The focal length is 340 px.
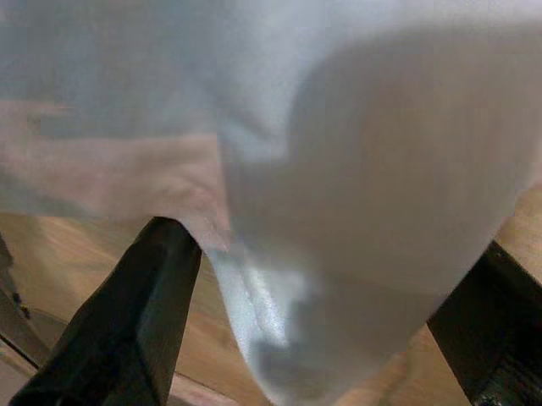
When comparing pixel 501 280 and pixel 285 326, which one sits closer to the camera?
pixel 501 280

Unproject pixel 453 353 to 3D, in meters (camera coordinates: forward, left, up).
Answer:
(0.074, -0.040, -0.034)

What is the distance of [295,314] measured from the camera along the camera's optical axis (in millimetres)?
91

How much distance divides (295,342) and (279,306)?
0.01m

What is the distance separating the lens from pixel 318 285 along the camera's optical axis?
0.09 metres

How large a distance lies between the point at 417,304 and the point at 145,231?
0.193ft

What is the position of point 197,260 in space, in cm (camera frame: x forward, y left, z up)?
(7.7, 1.6, -1.4)

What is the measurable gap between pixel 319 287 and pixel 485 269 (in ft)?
0.12

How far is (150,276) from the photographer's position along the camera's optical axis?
2.55 inches

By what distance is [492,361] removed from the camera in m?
0.07

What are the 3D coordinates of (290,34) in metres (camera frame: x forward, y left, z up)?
(0.063, -0.004, 0.030)

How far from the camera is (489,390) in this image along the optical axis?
0.07 meters

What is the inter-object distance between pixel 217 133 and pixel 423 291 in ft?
0.18

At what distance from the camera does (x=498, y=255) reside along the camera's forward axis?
6.5cm

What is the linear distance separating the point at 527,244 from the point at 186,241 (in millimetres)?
69

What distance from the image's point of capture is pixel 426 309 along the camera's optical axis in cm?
7.4

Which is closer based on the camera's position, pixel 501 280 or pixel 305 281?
pixel 501 280

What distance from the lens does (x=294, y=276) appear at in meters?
0.09

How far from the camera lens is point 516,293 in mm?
62
